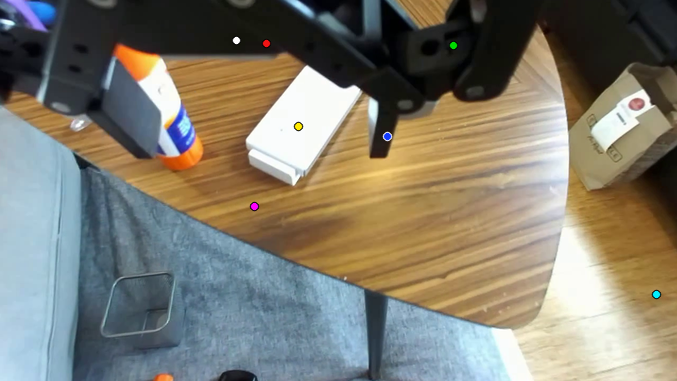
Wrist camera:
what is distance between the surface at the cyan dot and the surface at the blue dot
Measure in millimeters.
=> ~1420 mm
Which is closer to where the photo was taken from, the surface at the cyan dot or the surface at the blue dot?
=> the surface at the blue dot
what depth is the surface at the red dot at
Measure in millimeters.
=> ~87 mm
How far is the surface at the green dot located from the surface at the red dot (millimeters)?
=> ~55 mm
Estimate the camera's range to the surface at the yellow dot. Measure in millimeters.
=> ~253 mm
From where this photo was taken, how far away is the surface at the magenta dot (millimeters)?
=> ~240 mm
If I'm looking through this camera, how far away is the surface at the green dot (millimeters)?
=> ~111 mm
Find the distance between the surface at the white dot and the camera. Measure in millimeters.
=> ~90 mm
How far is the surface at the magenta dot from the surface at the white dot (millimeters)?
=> ~160 mm
